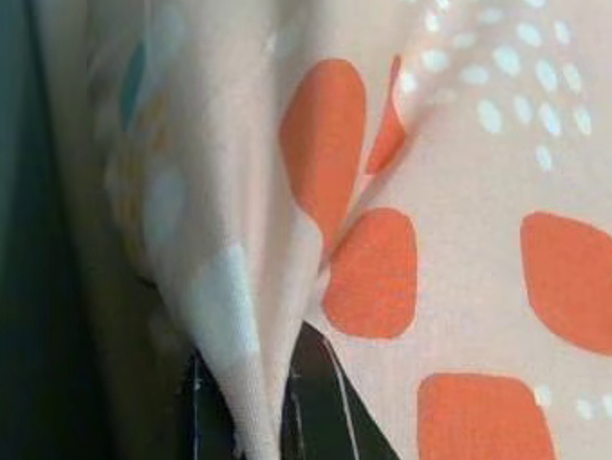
Of the point at (x=262, y=114) and the point at (x=529, y=340), the camera is farther from the point at (x=529, y=340).
The straight-line distance between the point at (x=287, y=35) and the point at (x=262, y=114) is 2.0cm.
Given the point at (x=302, y=269) and the point at (x=580, y=390), the farther one from the lens is the point at (x=580, y=390).
The picture puts the point at (x=287, y=35) at a depth of 12.1cm.
Of the point at (x=506, y=331) and the point at (x=306, y=123), the more distant from the viewpoint is the point at (x=506, y=331).
